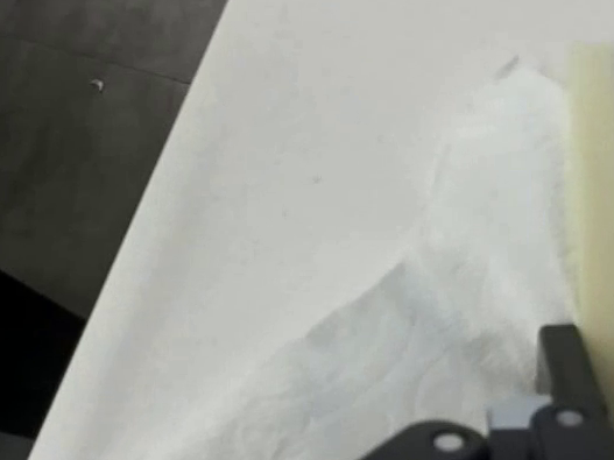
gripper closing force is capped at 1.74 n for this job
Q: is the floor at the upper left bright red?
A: no, it's dark grey
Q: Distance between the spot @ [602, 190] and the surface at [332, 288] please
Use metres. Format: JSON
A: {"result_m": 0.06}
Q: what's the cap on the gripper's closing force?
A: the closing force is capped at 1.74 n.
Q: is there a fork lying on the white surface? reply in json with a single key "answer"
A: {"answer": "no"}
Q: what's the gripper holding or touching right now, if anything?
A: looks like the thin white sheet, maybe the pale yellow thing too
